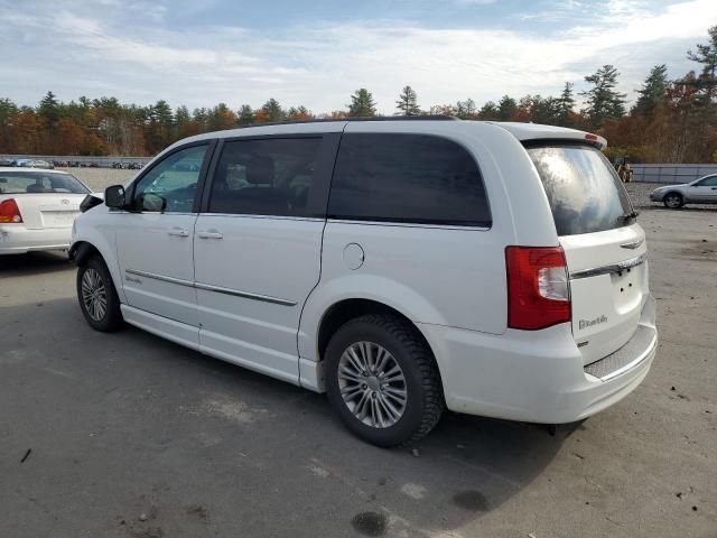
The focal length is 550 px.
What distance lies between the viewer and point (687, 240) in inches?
492

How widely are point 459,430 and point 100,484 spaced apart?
2123 millimetres

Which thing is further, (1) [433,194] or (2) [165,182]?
(2) [165,182]

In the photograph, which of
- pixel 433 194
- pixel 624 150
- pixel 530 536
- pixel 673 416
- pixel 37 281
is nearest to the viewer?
pixel 530 536

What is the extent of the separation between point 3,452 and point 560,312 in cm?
321

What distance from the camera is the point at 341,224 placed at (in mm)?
3301

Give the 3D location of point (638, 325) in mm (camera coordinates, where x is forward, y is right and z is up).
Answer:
(3479, 1775, -359)

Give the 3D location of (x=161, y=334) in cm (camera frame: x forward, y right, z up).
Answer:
(466, -167, -56)

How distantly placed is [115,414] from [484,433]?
245 centimetres

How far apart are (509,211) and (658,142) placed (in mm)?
64866

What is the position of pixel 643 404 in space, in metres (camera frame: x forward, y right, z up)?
(3.91, 2.03, -0.96)

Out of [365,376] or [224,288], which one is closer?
[365,376]

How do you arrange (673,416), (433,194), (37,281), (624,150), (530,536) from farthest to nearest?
(624,150)
(37,281)
(673,416)
(433,194)
(530,536)

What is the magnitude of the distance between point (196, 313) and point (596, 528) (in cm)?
304

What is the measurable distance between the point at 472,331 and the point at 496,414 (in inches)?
18.2

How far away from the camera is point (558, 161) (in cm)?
302

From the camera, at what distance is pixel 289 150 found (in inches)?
148

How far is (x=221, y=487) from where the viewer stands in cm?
289

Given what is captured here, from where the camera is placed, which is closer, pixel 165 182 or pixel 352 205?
pixel 352 205

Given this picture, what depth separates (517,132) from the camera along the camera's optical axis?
2908 millimetres

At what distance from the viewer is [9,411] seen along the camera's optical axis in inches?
146

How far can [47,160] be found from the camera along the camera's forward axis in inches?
3086

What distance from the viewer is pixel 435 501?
2787mm
